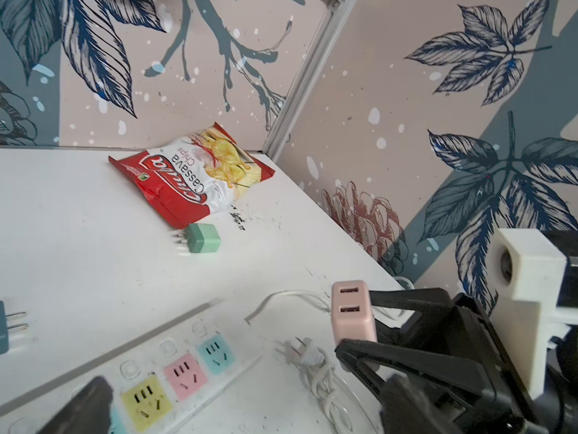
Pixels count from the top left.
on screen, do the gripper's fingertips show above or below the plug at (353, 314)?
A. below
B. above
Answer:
A. below
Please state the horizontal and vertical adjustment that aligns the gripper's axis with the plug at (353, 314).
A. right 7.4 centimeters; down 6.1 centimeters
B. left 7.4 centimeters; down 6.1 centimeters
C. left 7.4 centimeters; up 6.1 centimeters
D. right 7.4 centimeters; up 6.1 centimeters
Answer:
A. right 7.4 centimeters; down 6.1 centimeters
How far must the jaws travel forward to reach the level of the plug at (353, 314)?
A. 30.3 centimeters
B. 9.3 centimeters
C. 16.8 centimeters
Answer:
B. 9.3 centimeters
